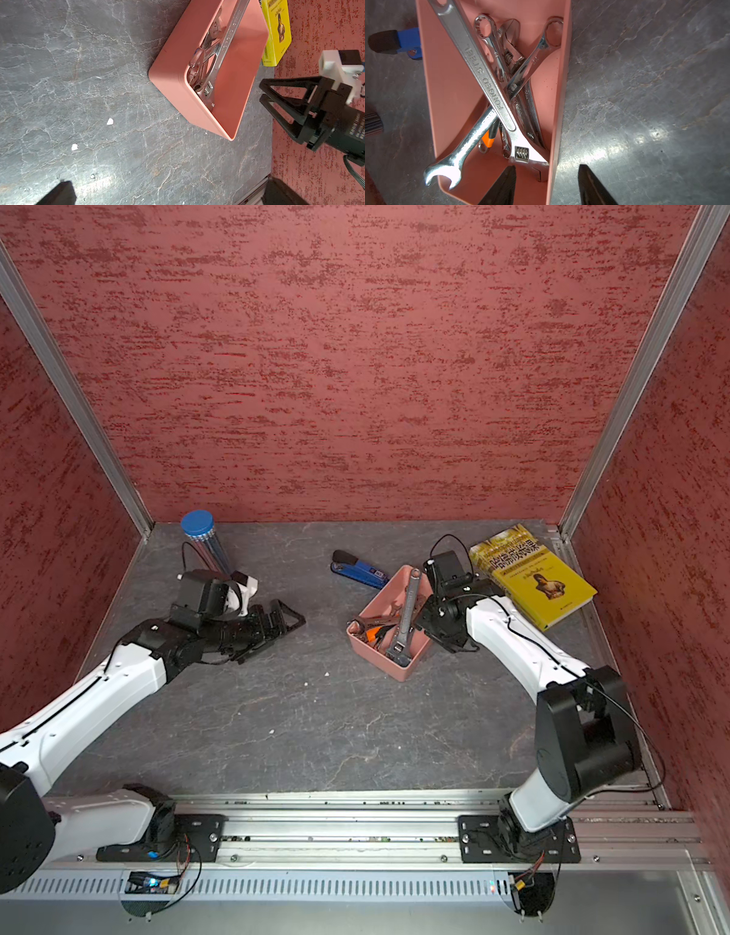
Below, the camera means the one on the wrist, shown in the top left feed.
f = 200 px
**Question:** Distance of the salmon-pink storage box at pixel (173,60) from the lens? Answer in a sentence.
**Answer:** From the viewpoint of this photo, the salmon-pink storage box at pixel (173,60) is 268mm away.

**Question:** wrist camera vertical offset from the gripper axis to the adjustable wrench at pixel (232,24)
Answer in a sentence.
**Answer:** In the gripper frame, the vertical correction needed to align with the adjustable wrench at pixel (232,24) is 18mm up.

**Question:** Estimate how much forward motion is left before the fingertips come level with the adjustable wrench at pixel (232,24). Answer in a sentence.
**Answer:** To be level with the adjustable wrench at pixel (232,24), the gripper must still advance 243mm.

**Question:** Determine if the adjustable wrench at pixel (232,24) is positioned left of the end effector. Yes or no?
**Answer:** no

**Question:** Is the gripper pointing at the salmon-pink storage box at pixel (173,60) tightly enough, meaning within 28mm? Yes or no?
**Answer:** yes

